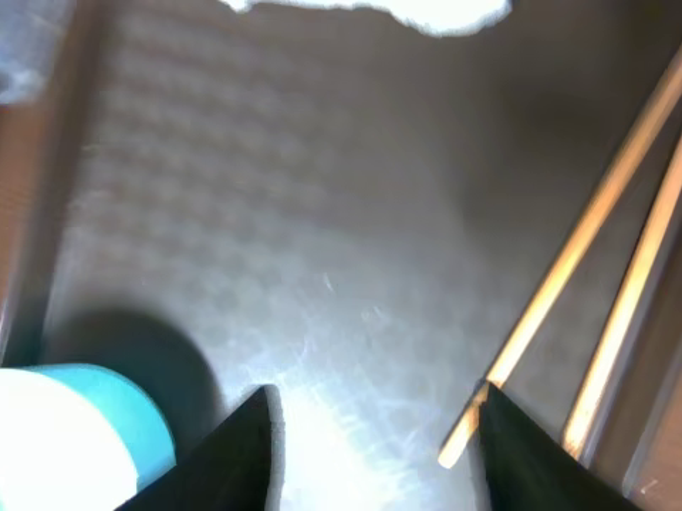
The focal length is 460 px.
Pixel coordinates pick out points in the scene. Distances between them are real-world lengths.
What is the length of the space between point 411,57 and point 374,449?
0.18 meters

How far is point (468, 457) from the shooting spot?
0.08 metres

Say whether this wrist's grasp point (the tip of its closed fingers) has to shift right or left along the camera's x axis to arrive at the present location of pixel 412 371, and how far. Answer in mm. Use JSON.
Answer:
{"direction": "right", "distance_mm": 28}

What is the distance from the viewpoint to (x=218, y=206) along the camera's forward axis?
0.22 metres

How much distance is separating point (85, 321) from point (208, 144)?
0.364 feet

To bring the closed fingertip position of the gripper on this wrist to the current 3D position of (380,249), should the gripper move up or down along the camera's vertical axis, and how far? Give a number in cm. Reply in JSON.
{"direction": "up", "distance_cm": 3.7}

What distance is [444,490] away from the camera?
0.691ft

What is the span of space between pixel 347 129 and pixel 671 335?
165 mm

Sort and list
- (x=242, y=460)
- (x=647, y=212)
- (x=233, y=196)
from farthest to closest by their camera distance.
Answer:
(x=233, y=196)
(x=647, y=212)
(x=242, y=460)

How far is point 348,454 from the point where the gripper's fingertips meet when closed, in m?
0.14

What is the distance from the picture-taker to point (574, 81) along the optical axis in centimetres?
18.8

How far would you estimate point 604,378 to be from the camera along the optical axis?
19.1 cm

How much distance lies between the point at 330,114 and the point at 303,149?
0.02 m

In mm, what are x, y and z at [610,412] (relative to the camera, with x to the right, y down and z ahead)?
(117, 68, 193)

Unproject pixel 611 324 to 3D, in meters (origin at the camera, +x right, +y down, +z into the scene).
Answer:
(0.116, 0.029, 0.190)

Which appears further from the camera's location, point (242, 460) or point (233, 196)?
point (233, 196)

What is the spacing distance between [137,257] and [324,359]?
10.5 cm

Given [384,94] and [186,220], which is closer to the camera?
[384,94]

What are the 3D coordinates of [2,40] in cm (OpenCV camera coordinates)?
(-16.1, -10.3, 22.7)

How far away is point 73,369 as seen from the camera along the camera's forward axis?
223 mm

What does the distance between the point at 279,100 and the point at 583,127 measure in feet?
0.44

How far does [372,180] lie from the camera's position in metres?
0.21

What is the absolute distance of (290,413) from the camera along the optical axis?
22.3 centimetres

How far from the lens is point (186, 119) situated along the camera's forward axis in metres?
0.22

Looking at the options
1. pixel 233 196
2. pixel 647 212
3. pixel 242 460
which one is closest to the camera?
pixel 242 460

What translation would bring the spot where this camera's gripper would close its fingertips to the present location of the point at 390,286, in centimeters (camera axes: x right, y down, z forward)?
(1.7, -2.1, 11.4)

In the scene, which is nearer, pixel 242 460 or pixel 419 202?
pixel 242 460
